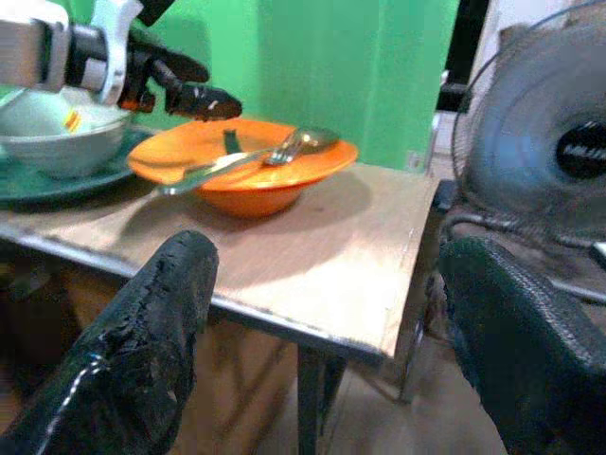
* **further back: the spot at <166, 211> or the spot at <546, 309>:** the spot at <166, 211>
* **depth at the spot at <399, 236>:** 39.5 cm
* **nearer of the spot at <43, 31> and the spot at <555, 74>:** the spot at <43, 31>
